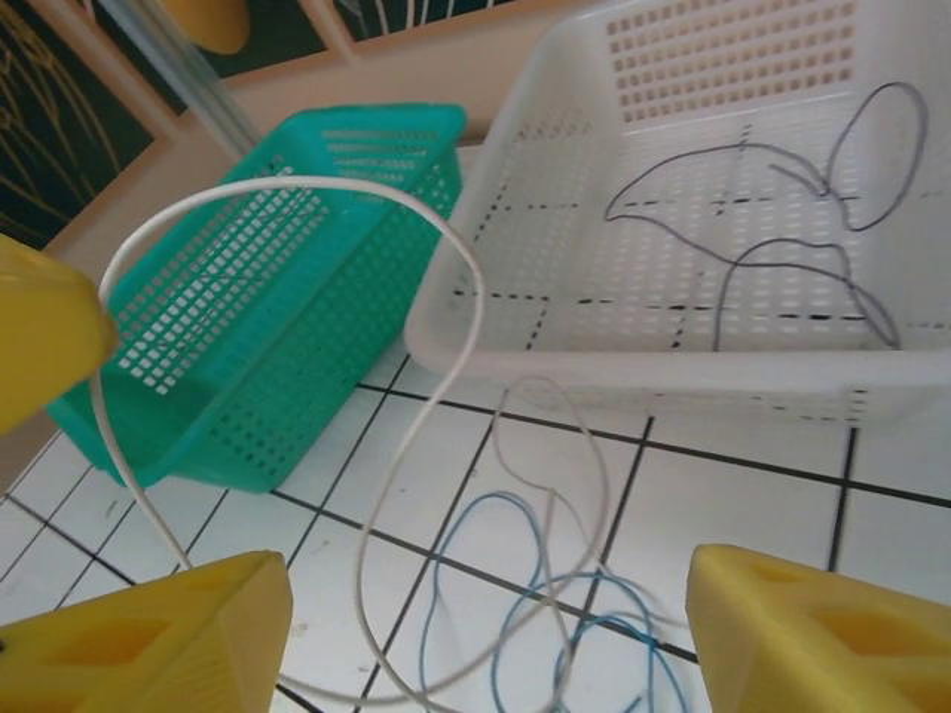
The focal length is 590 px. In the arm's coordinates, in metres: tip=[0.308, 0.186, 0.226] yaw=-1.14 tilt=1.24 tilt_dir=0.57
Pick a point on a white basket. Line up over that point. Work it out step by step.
White basket: at (669, 372)
Going straight down, the gripper lands: below the image
Offset right in the image ~ 0.036 m
Offset up in the image ~ 0.118 m
Image right, in the arm's axes = (cos(yaw), sin(yaw)) = (cos(-1.14), sin(-1.14)) = (0.418, -0.909)
Image up, in the arm's axes = (-sin(yaw), cos(yaw)) = (0.909, 0.418)
Move = offset right * image right + offset up * image up = 0.036 * (0.418, -0.909) + 0.118 * (0.909, 0.418) = (0.122, 0.017) m
Target = tip + move = (0.308, 0.186) + (0.122, 0.017) = (0.430, 0.203) m
Distance to move = sqrt(0.122**2 + 0.017**2) = 0.123 m
Lined up already (within 0.02 m)? 0.123 >= 0.02, so no
